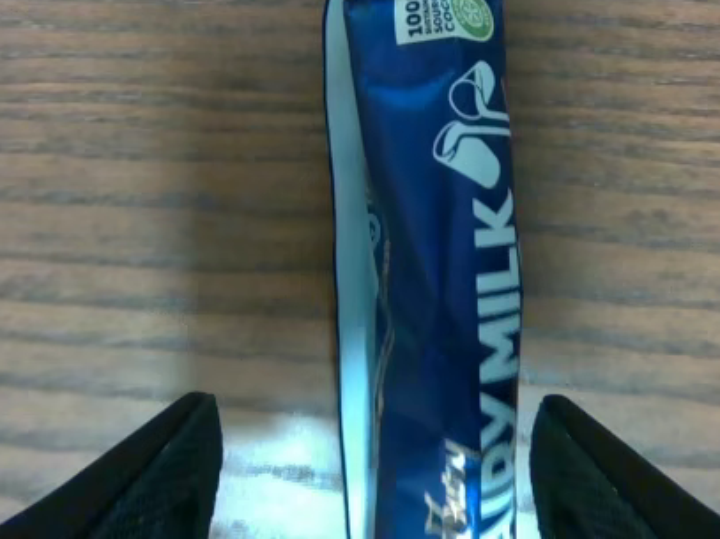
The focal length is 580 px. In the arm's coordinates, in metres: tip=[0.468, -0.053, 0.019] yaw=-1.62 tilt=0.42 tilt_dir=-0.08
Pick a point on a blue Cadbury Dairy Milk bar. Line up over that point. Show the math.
Blue Cadbury Dairy Milk bar: pixel (428, 264)
Where the gripper would land: (366, 402)
Gap right in the image ~ 0.011 m
Gap up in the image ~ 0.028 m
Image right, in the arm's axes = (cos(yaw), sin(yaw)) = (cos(-1.62), sin(-1.62)) = (-0.049, -0.999)
Image up, in the arm's axes = (-sin(yaw), cos(yaw)) = (0.999, -0.049)
Move = gap right * image right + gap up * image up = 0.011 * (-0.049, -0.999) + 0.028 * (0.999, -0.049) = (0.027, -0.012) m
Target = tip + move = (0.468, -0.053) + (0.027, -0.012) = (0.495, -0.065) m
Distance to move = sqrt(0.027**2 + (-0.012)**2) = 0.030 m
Already lined up (within 0.02 m)? 0.030 >= 0.02, so no
